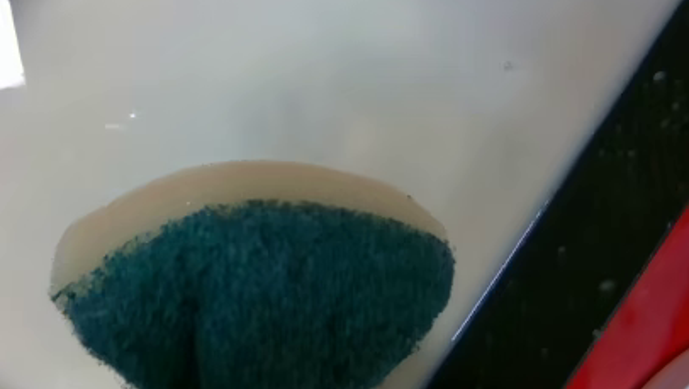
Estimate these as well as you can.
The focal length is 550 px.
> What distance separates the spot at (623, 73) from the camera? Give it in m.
~0.189 m
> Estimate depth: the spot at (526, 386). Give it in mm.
~152 mm
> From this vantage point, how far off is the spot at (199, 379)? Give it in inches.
~3.2 in
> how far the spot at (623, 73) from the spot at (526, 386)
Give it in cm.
~10.4 cm
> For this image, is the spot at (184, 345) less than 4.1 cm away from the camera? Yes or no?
no
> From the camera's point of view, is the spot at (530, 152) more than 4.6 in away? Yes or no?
yes
